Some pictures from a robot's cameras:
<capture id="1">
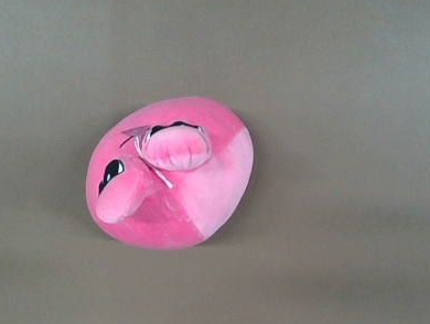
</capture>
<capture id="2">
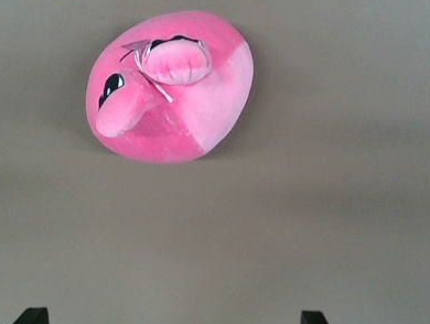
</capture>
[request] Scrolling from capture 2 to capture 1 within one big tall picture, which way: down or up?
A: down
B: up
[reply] B
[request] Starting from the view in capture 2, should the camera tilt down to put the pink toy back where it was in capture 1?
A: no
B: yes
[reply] A
